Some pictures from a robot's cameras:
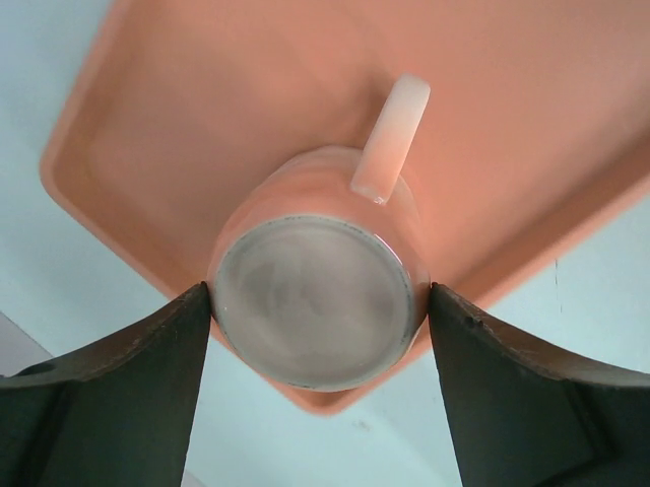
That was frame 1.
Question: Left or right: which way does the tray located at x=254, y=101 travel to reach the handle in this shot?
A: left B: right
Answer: B: right

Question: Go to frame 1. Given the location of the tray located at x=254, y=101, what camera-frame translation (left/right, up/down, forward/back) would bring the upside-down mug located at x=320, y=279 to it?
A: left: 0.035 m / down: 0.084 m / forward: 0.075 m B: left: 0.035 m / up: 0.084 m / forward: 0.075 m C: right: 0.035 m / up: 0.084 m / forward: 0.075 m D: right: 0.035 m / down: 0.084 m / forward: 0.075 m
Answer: B: left: 0.035 m / up: 0.084 m / forward: 0.075 m

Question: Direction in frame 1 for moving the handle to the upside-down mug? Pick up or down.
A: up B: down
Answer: B: down

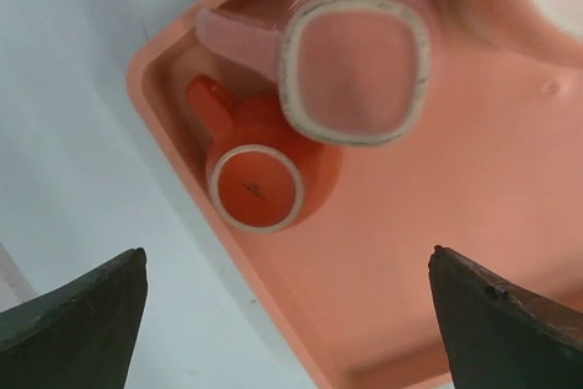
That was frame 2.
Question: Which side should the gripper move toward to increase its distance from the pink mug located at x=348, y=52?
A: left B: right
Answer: A: left

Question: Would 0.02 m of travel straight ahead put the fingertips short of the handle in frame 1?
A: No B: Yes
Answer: B: Yes

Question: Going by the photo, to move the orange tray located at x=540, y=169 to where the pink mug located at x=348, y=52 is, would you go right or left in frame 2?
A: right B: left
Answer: B: left

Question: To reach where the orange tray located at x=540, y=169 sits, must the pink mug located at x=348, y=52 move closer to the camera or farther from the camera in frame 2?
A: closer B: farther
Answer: B: farther

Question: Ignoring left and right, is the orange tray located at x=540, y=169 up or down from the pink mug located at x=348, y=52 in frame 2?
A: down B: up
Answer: A: down

